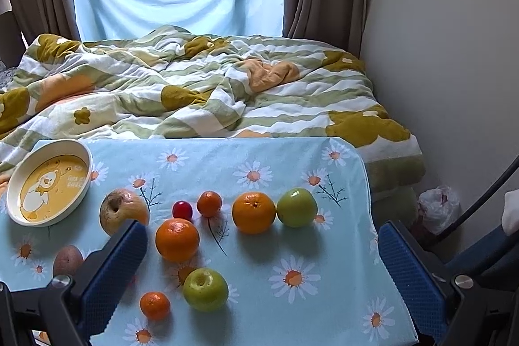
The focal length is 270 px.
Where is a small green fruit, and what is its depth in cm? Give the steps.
Pixel: (296, 209)
Edge pixels: (278, 217), (314, 199)
Span in pixels = sqrt((314 - 278)^2 + (217 - 199)^2) = 40 px
Physical span: about 5.3 cm
Distance = focal length * physical span / span in pixels = 270 * 5.3 / 40 = 35.8 cm
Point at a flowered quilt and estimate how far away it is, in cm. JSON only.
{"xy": [172, 68], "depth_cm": 110.5}
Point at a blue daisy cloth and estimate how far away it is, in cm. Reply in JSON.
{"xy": [313, 306], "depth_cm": 28.6}
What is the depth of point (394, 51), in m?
1.023
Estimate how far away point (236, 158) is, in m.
0.469
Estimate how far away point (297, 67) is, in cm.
103.9
